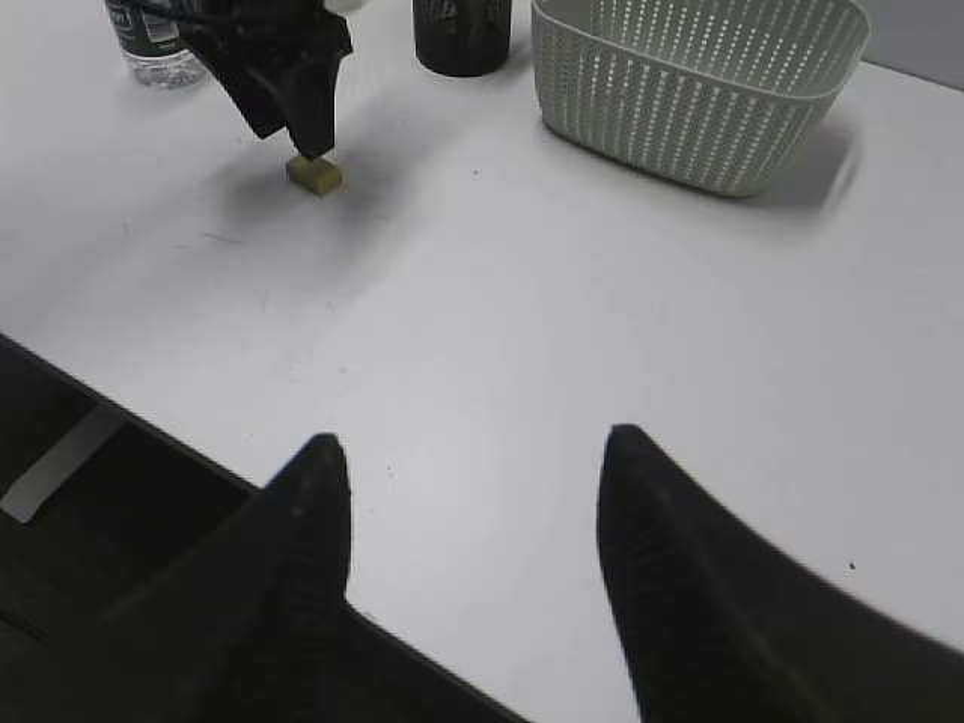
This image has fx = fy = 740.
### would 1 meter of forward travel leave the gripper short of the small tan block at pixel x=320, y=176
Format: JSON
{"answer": false}

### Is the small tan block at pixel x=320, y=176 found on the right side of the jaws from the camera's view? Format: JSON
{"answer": false}

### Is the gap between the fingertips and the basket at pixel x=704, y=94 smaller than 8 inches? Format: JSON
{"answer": false}

